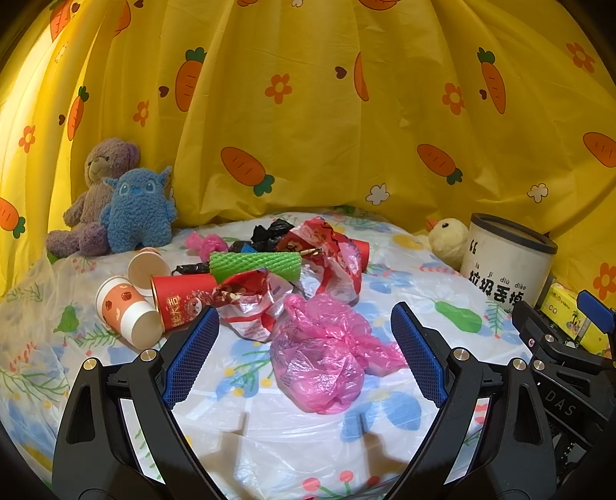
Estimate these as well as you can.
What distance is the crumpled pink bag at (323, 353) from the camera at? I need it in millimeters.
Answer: approx. 190 millimeters
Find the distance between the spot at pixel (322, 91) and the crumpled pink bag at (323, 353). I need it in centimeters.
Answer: approx. 50.7 centimeters
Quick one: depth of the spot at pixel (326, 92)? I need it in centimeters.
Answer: approx. 44.3 centimeters
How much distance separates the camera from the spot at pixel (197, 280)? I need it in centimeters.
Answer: approx. 26.4 centimeters
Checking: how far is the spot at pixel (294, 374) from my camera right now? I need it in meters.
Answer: approx. 0.177 meters
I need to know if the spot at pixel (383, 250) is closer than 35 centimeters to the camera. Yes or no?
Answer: no
